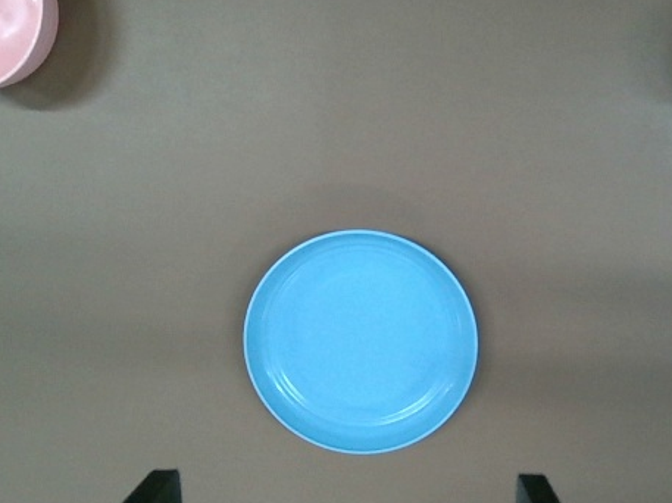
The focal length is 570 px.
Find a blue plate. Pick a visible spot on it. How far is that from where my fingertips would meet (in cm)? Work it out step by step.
Where the fingertips would meet: pixel (354, 487), depth ≈ 16.4 cm
Blue plate: pixel (360, 325), depth ≈ 49.6 cm
Ahead = object depth - fingertip depth = 49.6 - 16.4 = 33.2 cm
Right of the fingertips ≈ -1.6 cm
Down from the fingertips ≈ -2.0 cm
Straight-line distance = √(ahead² + right² + down²) = √(33.2² + (-1.6)² + (-2.0)²) = 33.3 cm
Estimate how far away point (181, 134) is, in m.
0.473
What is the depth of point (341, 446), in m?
0.506
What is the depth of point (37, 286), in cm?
50.5
